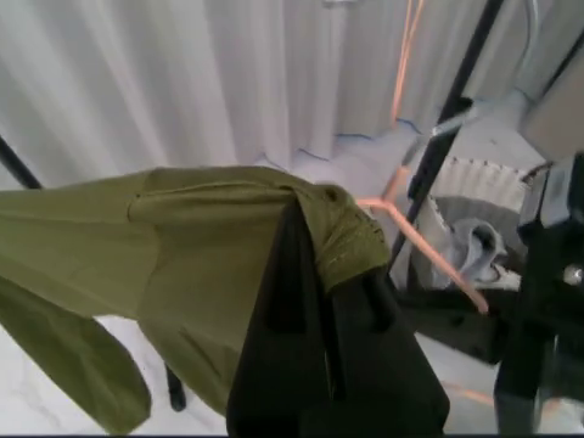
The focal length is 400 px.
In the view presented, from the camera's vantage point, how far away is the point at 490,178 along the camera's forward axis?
3.455 ft

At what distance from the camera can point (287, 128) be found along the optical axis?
1.43m

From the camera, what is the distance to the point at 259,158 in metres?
1.60

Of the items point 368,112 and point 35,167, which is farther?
point 368,112

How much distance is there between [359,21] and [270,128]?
0.47m

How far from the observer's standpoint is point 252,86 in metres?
1.32

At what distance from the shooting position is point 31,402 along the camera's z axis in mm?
1114

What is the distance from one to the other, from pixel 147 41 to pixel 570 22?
153.0 centimetres

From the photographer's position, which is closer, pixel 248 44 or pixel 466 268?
pixel 466 268

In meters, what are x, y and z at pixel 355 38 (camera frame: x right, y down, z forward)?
(0.208, -0.589, 1.289)

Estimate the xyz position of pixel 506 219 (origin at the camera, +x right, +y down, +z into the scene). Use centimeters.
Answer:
(61.2, 0.2, 114.0)

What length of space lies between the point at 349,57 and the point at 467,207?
2.051ft

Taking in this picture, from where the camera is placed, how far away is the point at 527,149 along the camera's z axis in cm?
168.6

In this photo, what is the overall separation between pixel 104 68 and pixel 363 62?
2.763 ft

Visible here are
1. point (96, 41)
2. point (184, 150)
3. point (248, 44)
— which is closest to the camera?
point (96, 41)

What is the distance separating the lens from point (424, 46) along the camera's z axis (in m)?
1.41

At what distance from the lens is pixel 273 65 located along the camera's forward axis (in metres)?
1.23

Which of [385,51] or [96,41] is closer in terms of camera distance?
[96,41]

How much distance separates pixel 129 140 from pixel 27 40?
1.376 feet

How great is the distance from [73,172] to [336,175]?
969mm

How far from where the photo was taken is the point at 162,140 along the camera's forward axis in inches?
51.24

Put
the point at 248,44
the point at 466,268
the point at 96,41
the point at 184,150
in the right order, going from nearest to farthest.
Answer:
the point at 466,268, the point at 96,41, the point at 248,44, the point at 184,150

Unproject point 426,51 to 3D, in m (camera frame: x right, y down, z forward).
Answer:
(0.480, -0.598, 1.421)
